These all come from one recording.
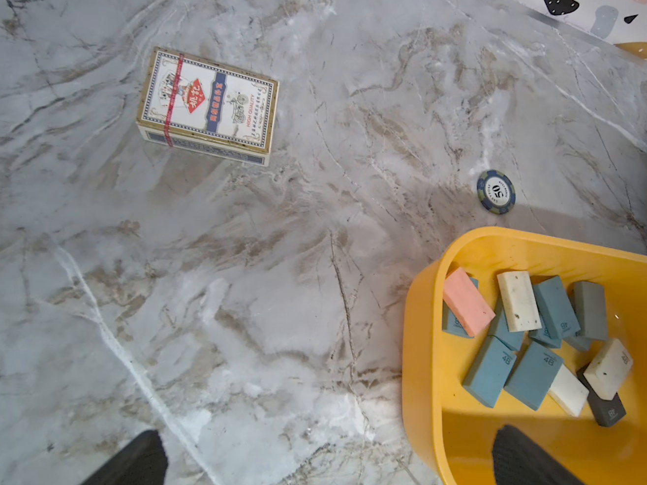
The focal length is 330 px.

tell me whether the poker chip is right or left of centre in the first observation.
right
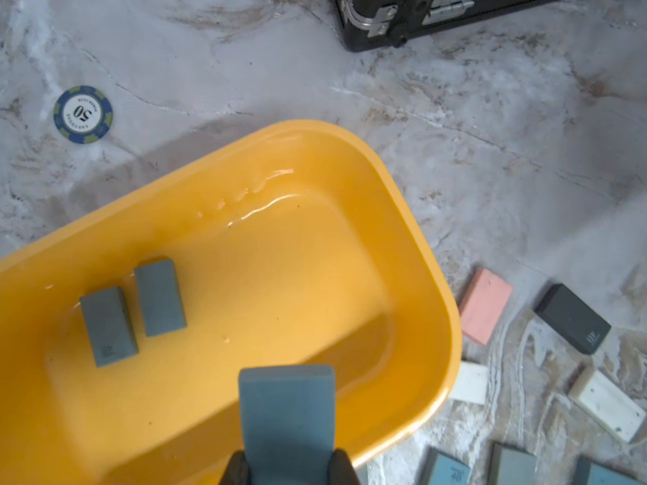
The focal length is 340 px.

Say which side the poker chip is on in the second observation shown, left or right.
left
